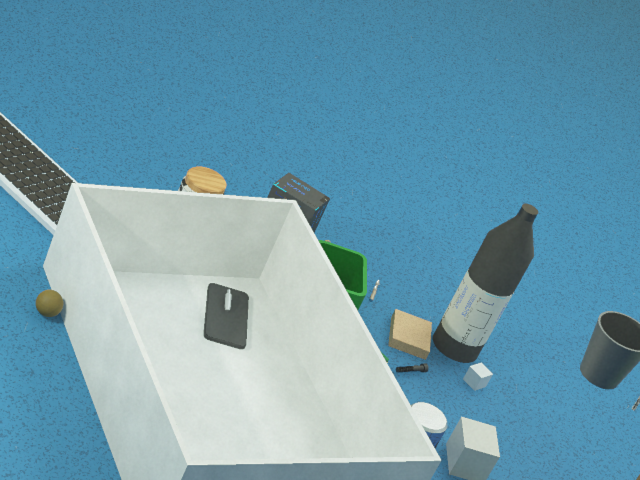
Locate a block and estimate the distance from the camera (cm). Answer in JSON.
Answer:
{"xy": [472, 450], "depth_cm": 249.5}

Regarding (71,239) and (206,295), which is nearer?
(71,239)

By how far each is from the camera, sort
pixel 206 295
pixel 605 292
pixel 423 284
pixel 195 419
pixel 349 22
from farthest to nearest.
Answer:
1. pixel 349 22
2. pixel 605 292
3. pixel 423 284
4. pixel 206 295
5. pixel 195 419

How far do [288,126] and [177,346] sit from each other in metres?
0.819

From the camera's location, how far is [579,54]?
4068mm

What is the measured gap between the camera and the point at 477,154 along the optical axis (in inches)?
134.84

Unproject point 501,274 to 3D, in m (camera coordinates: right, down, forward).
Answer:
(0.306, 0.058, 2.673)

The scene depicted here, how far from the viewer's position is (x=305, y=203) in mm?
2727

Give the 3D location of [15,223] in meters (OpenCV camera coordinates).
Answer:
(-0.504, -0.027, 2.627)

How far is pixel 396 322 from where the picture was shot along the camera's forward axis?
277.0 cm

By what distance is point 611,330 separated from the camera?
2.227m

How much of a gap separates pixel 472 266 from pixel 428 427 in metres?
0.408

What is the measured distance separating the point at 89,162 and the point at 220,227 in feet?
1.135

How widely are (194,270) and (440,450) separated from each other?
20.18 inches

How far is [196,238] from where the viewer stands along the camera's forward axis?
2.637 m

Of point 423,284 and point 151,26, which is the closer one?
point 423,284

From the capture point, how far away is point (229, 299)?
103.79 inches

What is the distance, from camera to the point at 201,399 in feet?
8.010
